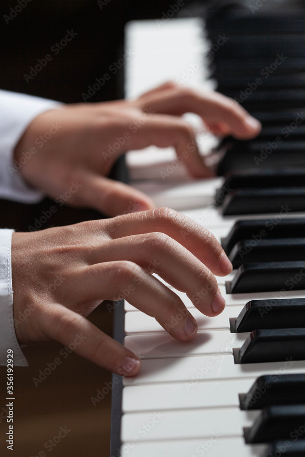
From the viewpoint of this photo, the white piano key seen at [186, 423] is 27 cm away.
When pixel [211, 372] and pixel [270, 209] are compared by camera distance, the farther is pixel [270, 209].
The scene depth at pixel [54, 294] is 31 cm.
The distance between the lens and pixel [232, 326] is 30 cm.
